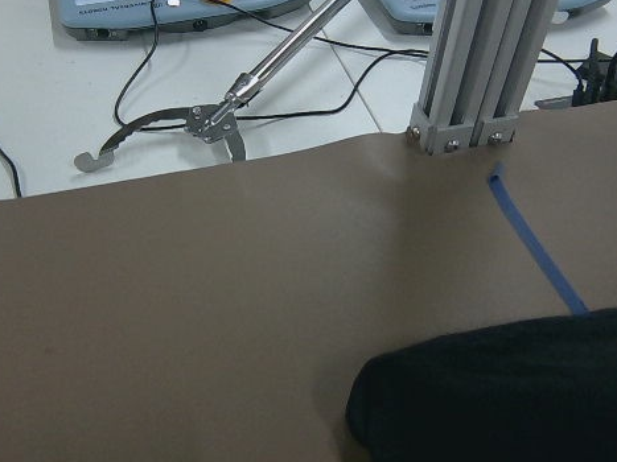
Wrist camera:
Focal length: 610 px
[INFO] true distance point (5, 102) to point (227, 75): 9 inches.
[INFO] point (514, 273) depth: 14 inches.
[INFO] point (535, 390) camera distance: 12 inches.
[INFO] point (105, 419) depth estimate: 11 inches.
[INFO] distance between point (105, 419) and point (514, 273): 9 inches.
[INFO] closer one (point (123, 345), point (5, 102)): Point (123, 345).
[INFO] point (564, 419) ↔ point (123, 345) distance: 9 inches.
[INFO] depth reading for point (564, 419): 12 inches.
